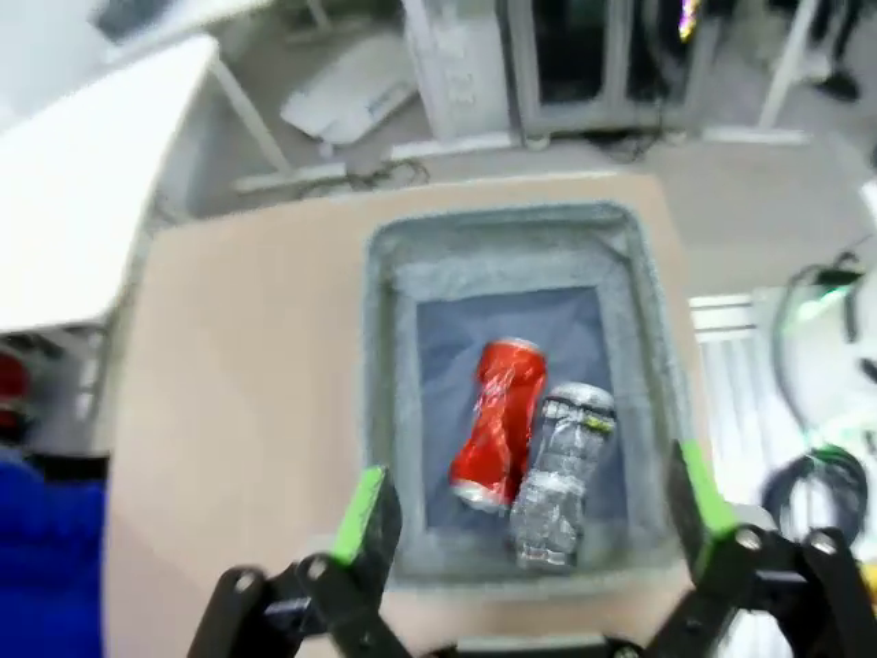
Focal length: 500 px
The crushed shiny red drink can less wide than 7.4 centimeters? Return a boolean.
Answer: True
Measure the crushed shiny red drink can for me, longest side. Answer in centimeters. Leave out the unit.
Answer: 13.1
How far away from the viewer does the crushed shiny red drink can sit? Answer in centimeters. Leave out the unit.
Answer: 34.9
